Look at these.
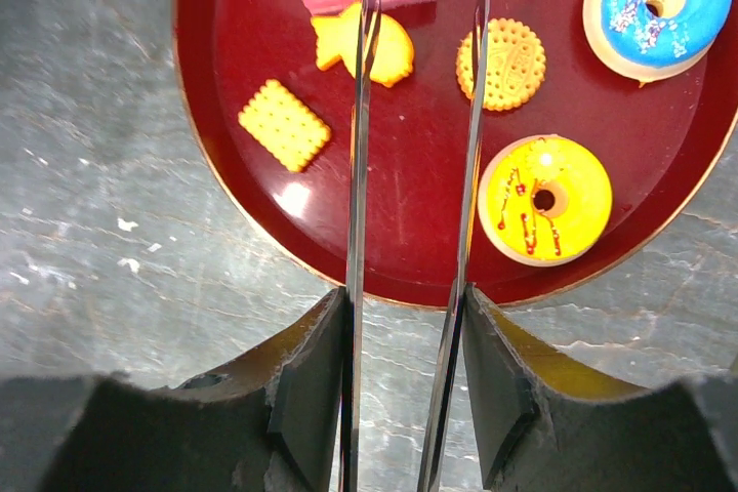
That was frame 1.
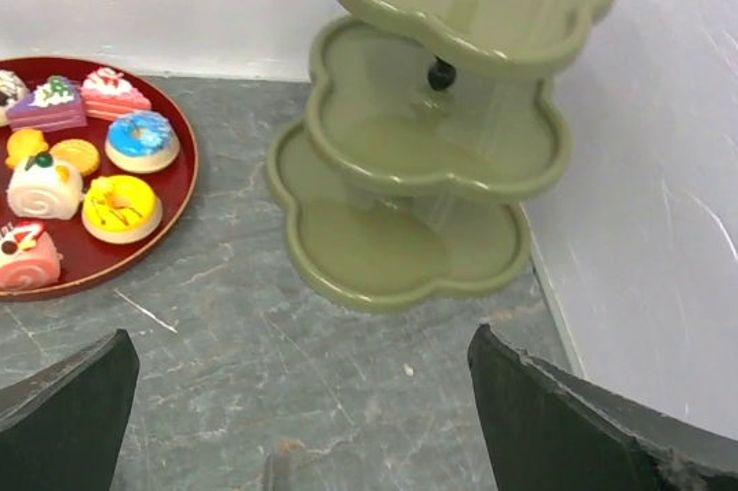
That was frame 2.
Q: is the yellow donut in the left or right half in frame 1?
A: right
